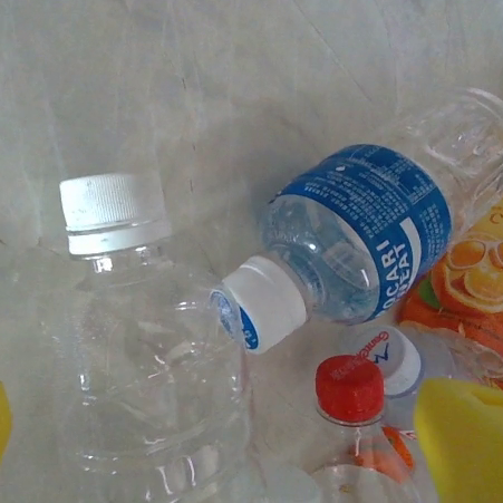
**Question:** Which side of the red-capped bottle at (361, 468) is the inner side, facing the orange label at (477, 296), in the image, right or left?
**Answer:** right

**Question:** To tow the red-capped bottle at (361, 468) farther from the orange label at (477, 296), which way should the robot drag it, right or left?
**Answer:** left

